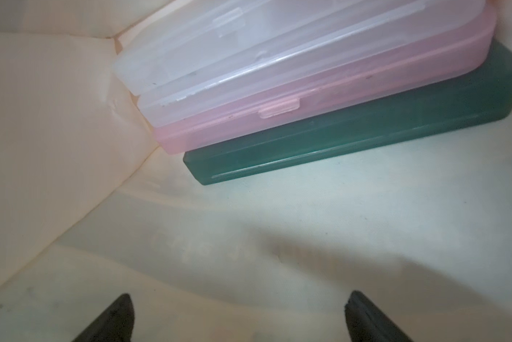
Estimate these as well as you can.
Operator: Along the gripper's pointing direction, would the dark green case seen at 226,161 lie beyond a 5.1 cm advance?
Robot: yes
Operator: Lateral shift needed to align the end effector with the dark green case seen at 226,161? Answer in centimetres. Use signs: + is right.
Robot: -1.4
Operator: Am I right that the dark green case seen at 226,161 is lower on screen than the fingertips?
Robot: no
